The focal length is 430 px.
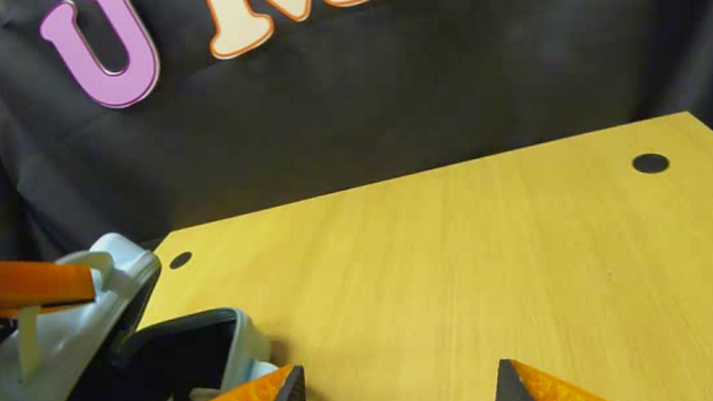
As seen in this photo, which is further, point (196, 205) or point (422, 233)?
point (196, 205)

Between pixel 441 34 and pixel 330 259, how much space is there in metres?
0.458

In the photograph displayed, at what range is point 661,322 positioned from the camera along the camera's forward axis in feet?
1.047

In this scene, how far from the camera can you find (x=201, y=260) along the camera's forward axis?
0.828 meters

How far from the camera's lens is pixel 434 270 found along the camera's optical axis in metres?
0.544

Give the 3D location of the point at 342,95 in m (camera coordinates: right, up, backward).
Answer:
(-0.027, 0.216, -0.744)

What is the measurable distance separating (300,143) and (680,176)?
67.2 cm

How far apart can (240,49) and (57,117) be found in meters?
0.578

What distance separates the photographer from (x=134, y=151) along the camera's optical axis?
2.927ft

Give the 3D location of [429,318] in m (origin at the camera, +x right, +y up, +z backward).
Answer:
(0.083, -0.157, -0.469)

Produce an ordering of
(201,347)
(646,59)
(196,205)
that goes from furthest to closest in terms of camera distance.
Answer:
(196,205), (646,59), (201,347)

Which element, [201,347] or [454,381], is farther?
[201,347]

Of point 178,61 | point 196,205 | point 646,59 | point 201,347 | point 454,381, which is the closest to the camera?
point 454,381

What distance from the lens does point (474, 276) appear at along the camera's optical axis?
50.1cm

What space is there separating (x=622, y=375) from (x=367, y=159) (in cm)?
62.4

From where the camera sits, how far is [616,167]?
0.563 metres

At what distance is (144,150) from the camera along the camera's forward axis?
0.885 meters

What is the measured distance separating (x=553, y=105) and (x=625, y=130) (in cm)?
14.7

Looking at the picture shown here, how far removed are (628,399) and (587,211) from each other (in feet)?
1.023

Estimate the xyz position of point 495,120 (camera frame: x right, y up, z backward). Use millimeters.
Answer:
(248, 165, -721)

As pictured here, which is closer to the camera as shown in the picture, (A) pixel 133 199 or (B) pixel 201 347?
(B) pixel 201 347

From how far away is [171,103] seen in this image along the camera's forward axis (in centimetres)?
80.4

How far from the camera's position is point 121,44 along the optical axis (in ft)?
2.400
